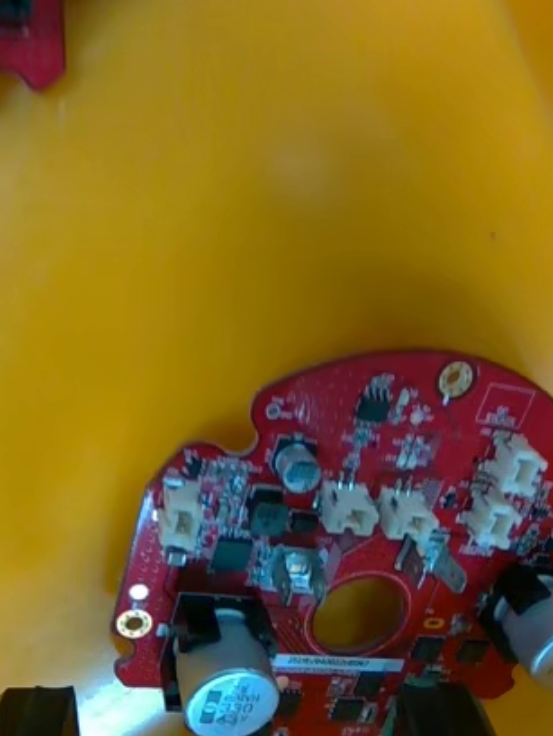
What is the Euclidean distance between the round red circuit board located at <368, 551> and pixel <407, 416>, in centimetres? Roughly 2.7 cm
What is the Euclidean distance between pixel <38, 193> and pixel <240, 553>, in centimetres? Roughly 6.7 cm
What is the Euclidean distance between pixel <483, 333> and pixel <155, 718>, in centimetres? Roughly 9.8 cm
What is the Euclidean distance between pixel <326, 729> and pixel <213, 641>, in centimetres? Roughly 4.6 cm
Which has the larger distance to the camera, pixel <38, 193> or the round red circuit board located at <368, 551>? The round red circuit board located at <368, 551>
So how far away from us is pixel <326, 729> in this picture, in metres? Roughly 0.145 m
